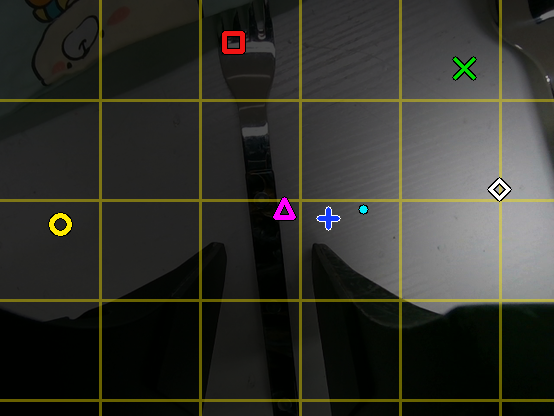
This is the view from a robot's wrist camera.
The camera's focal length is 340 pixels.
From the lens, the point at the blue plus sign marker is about 15.2 cm away.
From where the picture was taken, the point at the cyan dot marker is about 15.1 cm away.
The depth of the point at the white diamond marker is 15.1 cm.
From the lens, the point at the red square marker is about 14.4 cm away.
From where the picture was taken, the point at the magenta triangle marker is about 15.1 cm away.
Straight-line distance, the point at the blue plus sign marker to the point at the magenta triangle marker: 2.0 cm.
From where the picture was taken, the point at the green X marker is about 14.7 cm away.
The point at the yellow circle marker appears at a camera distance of 15.0 cm.
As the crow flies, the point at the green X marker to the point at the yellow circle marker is 19.2 cm.
